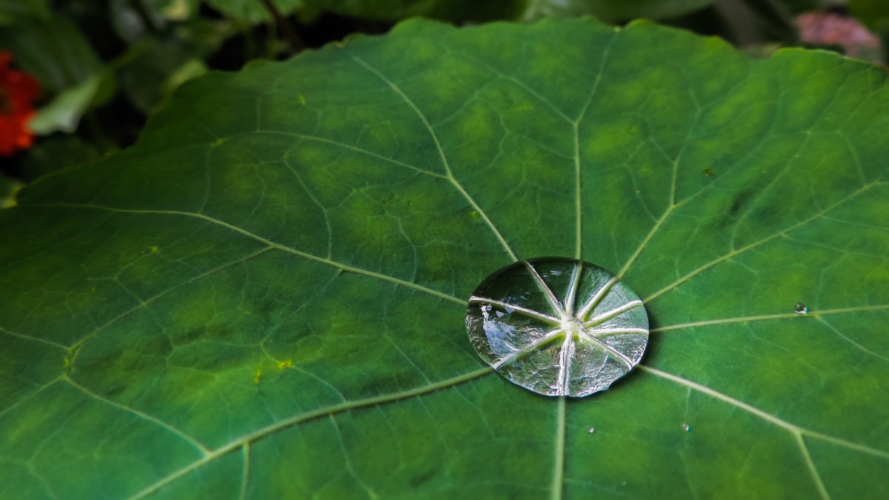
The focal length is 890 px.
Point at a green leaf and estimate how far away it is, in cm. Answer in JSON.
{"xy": [66, 107], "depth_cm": 11.6}
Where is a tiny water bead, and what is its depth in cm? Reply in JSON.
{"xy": [556, 324], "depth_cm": 8.2}
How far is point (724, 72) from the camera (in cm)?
9.1
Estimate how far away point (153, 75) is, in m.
0.13
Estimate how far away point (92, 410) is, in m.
0.07
